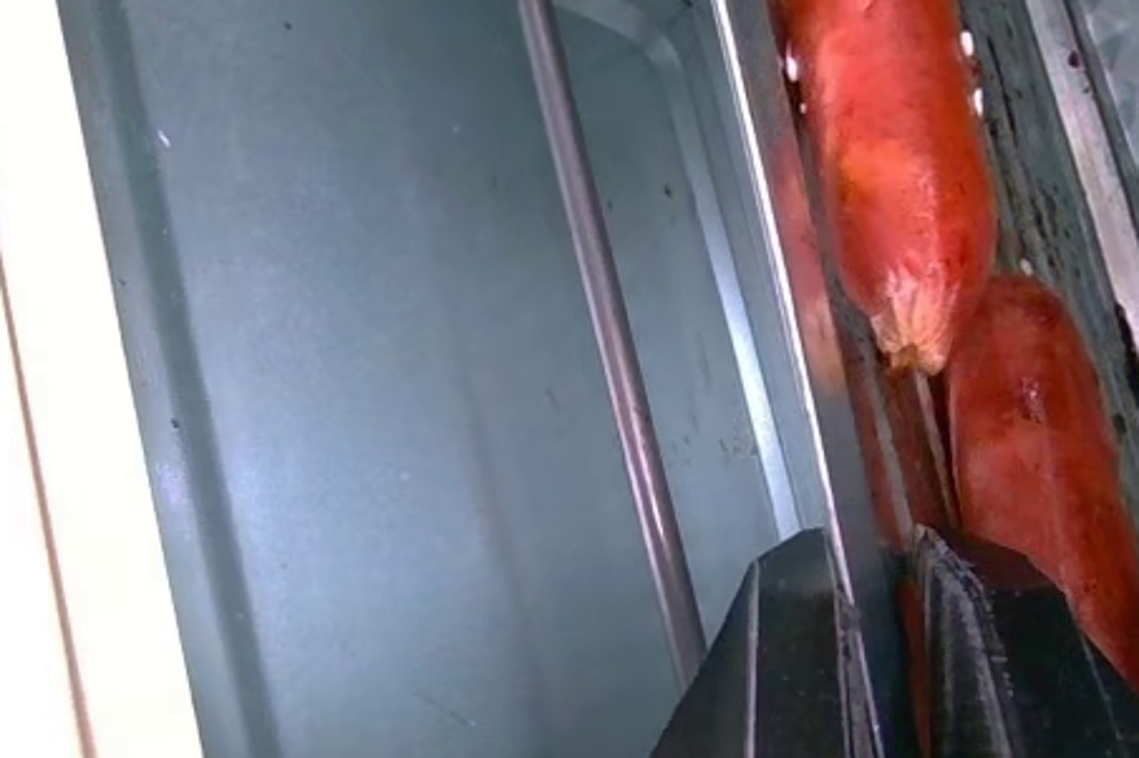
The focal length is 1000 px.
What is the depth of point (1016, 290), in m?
0.125
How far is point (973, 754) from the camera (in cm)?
7.3
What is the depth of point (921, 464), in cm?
10.8
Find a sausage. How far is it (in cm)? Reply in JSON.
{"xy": [870, 6], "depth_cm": 11.1}
